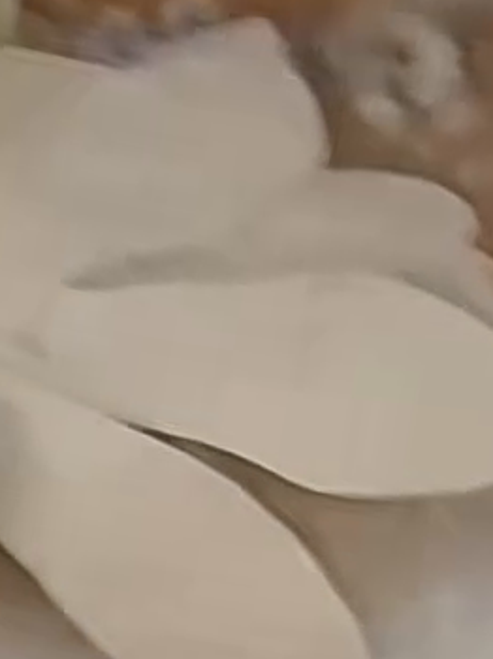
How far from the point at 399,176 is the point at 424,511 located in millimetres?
170

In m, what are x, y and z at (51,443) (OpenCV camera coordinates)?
(-0.084, 0.049, 0.515)

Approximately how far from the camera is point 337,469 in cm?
54.6

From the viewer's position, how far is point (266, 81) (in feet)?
2.035

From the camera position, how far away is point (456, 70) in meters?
0.693

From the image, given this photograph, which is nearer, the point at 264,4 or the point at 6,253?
the point at 6,253

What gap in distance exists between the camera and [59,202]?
1.749 feet

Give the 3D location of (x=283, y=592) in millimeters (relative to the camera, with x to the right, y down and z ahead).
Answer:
(17, 114, 519)

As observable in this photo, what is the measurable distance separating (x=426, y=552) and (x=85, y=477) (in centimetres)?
15.4

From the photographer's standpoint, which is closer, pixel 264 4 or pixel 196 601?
pixel 196 601

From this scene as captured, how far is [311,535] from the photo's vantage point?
53.4 cm

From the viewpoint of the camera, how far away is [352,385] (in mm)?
544

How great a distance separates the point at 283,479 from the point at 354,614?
70 mm

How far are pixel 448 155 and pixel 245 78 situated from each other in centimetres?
11.5

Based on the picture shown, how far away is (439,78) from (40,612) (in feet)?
1.205

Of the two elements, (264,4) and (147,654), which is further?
(264,4)

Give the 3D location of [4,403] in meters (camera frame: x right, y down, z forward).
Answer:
(-0.102, 0.031, 0.504)

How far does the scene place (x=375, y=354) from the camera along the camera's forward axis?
0.543 metres

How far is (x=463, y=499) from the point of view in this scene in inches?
21.77

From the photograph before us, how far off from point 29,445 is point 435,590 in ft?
0.613

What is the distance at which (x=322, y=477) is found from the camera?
54.6 cm
